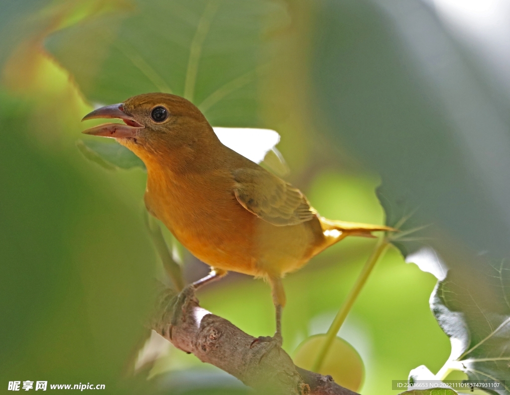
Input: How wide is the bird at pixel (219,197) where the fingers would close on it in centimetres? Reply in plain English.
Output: I'd say 4.9 centimeters.
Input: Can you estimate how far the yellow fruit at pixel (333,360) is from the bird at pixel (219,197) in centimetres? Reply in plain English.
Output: Looks like 8.8 centimeters.
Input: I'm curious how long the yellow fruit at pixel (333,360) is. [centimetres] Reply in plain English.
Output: 3.0 centimeters or so.
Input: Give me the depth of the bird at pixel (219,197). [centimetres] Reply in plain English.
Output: Looks like 33.2 centimeters.
